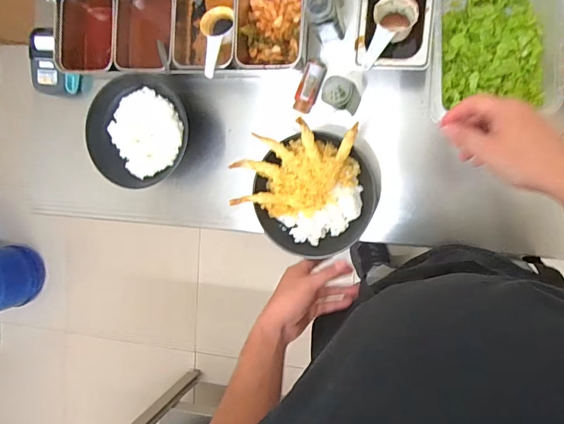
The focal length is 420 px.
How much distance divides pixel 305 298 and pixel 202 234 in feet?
3.48

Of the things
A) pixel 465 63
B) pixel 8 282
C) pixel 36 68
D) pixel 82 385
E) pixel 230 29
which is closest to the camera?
pixel 465 63

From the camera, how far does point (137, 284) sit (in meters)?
1.52

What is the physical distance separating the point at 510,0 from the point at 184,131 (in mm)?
520

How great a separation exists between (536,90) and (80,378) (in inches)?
73.42

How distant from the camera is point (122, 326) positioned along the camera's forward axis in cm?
159.9

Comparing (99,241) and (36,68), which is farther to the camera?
(99,241)

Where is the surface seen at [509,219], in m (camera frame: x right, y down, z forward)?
(0.432, 0.015, 0.761)

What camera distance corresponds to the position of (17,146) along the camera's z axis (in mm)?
1657

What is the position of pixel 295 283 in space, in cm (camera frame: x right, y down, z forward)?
(1.9, 9.3, 54.9)

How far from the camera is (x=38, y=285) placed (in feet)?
5.35

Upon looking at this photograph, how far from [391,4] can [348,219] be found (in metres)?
0.32

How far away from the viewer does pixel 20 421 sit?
70.08 inches

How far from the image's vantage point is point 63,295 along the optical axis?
164.6cm

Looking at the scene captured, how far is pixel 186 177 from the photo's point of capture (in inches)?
30.30

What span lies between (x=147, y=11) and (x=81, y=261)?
46.11 inches

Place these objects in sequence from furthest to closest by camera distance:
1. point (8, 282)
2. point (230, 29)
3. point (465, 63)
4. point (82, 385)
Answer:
point (82, 385), point (8, 282), point (230, 29), point (465, 63)

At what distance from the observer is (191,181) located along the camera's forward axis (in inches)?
30.58

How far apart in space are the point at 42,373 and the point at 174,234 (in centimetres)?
81.7

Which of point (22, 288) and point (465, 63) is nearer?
point (465, 63)

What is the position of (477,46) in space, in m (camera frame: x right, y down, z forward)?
(0.271, -0.230, 0.554)

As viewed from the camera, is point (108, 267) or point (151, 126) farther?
point (108, 267)

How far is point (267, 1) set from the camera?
2.121 feet
